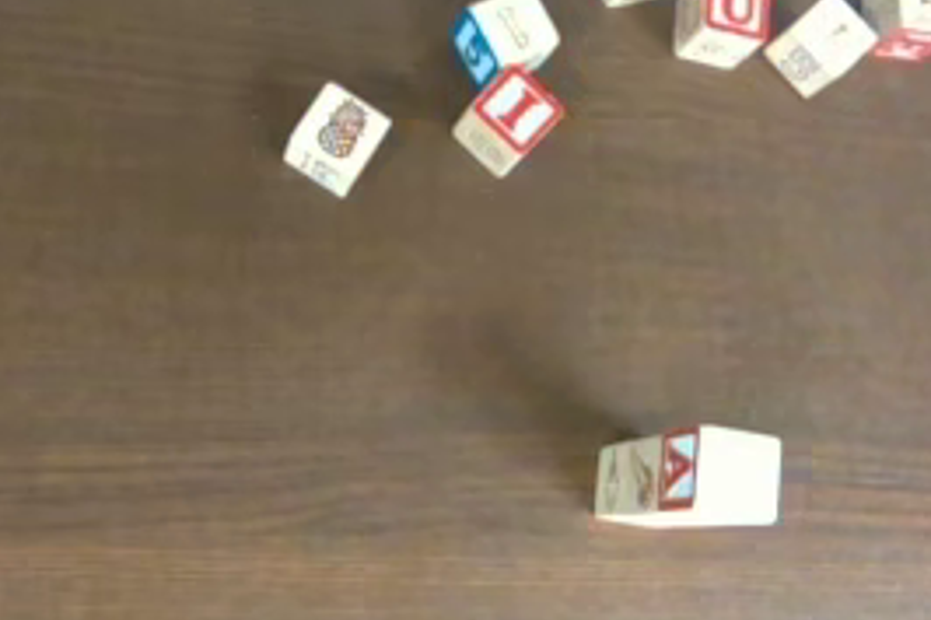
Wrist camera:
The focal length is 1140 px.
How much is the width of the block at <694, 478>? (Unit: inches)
1.3
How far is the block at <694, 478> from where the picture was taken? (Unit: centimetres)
39.2
